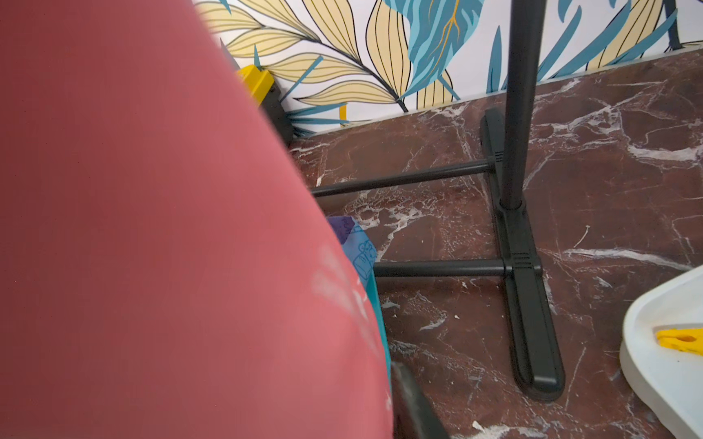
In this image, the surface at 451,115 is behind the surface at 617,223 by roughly 220 millimetres.
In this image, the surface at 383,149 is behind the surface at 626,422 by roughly 329 millimetres.
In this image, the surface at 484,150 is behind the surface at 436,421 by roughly 366 millimetres.
